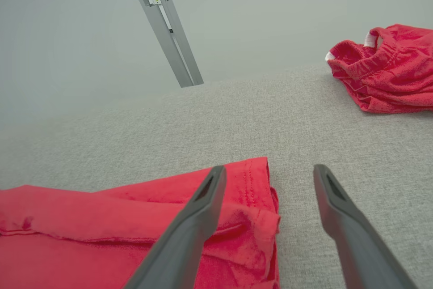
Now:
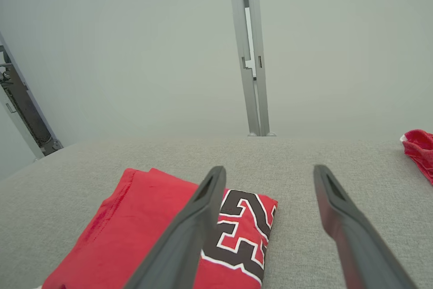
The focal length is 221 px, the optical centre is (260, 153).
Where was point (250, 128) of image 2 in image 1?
[181, 82]
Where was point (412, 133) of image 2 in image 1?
[339, 47]
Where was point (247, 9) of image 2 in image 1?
out of view
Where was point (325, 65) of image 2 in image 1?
out of view
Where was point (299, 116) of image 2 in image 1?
[233, 58]
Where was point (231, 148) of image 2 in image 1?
[127, 112]
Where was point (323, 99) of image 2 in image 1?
[255, 31]
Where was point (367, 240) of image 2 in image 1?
on the gripper
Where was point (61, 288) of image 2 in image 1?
out of view
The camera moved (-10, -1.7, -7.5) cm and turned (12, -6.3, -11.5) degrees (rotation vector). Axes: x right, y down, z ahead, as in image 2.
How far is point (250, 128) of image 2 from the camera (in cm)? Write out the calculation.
Same point in image 1: (181, 82)
Lens distortion: small
Corrected for the turn = (181, 82) rotated by (-12, 6.3, 11.5) degrees = (220, 121)
Parallax in x = 220 - 250 = -30 px
Pixels from centre = 220 - 260 = -40 px
Depth = (focal length × move right - pixels from centre × move ahead) / parallax = (221 × (-10) - (-40) × (-7.5)) / (-30) = (-2210 - 300) / (-30) = -2510 / (-30) = 83.7 cm
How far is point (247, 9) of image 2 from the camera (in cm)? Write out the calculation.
Same point in image 1: out of view, so can't triangulate
Depth by eye ≈ 65.2 cm
